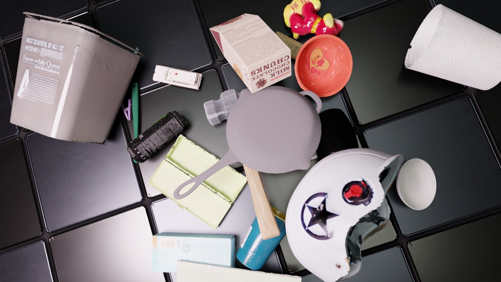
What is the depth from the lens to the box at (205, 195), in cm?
79.4
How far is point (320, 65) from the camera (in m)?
0.75
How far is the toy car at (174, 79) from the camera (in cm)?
82.4
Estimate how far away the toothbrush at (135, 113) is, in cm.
83.3
